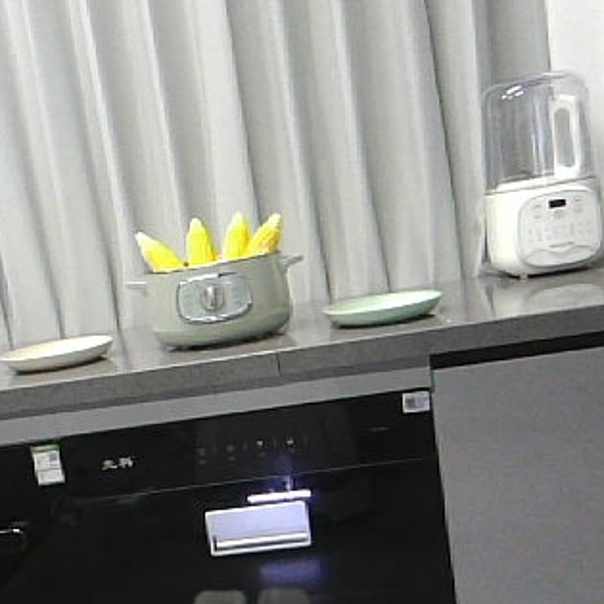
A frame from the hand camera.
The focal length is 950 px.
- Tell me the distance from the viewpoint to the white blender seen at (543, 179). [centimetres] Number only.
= 180.8
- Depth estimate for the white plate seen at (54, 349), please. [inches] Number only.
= 66.1
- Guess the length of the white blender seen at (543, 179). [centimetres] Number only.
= 36.8
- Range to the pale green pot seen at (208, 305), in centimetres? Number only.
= 151.9
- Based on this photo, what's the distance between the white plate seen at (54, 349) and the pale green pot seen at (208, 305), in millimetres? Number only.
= 326
